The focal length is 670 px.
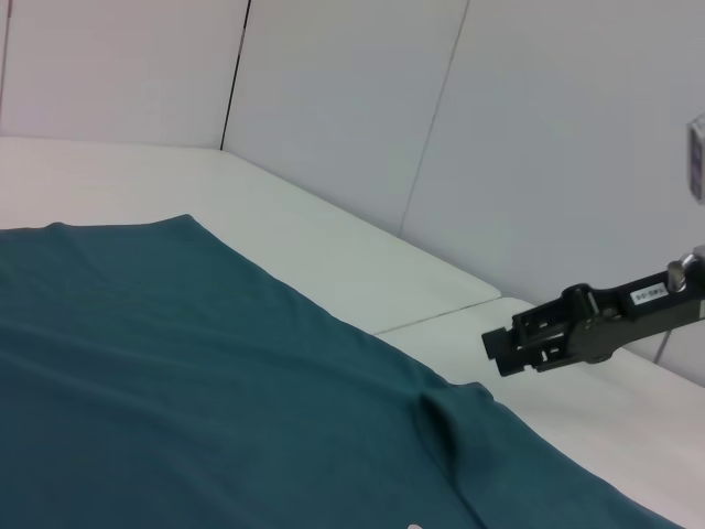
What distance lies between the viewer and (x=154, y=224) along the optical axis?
29.03 inches

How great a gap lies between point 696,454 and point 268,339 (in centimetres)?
38.5

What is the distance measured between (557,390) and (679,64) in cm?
39.8

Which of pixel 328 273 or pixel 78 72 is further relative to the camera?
pixel 78 72

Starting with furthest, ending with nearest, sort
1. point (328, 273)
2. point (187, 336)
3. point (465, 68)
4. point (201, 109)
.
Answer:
point (201, 109) → point (465, 68) → point (328, 273) → point (187, 336)

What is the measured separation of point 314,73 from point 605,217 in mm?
496

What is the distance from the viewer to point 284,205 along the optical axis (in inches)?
38.24

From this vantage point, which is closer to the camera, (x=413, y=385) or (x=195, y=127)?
(x=413, y=385)

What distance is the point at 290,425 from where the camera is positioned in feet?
1.497

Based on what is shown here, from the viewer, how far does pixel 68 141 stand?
96.1 centimetres

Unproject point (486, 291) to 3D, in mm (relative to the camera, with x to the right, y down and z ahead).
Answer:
(180, 29, 863)

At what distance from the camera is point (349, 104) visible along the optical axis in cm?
102.0

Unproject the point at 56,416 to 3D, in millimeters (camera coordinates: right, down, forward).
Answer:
(-172, 88, 403)

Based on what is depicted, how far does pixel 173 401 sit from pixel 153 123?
0.719 meters

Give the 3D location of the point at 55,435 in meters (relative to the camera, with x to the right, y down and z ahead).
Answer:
(-0.165, 0.095, 0.386)

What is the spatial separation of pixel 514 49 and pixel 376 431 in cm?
58.3

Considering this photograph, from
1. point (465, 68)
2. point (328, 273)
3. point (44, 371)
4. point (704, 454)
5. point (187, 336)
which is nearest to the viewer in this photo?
point (44, 371)

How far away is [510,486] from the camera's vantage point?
45.8 centimetres

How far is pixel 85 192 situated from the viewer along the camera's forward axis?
78.9 cm

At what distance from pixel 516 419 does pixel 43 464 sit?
1.118 ft

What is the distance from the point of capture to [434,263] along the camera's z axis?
908 mm

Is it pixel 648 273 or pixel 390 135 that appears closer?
pixel 648 273

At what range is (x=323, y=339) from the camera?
58.8cm
